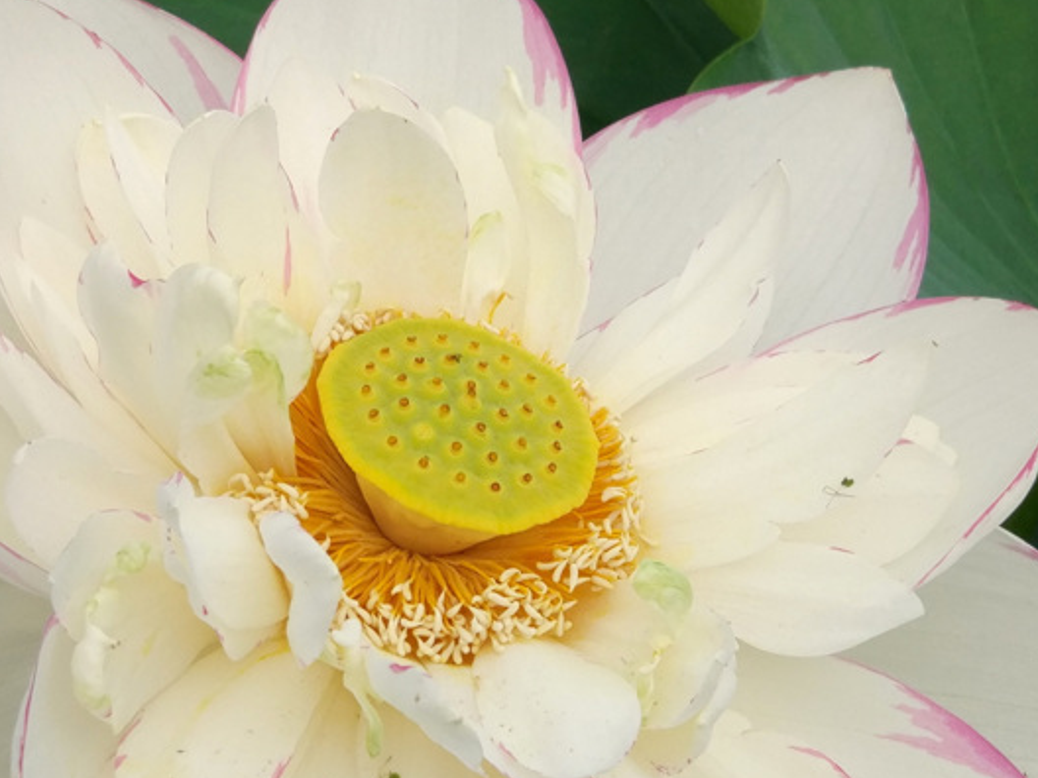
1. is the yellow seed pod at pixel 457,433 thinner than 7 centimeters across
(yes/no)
Yes
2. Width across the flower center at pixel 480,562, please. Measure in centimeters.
5 centimeters
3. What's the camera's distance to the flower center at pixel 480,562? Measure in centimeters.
34 centimeters
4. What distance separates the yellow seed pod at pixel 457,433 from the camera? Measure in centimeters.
33 centimeters
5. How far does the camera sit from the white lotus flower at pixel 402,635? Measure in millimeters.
328 millimeters
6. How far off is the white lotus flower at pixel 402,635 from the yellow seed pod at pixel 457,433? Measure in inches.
1 inch
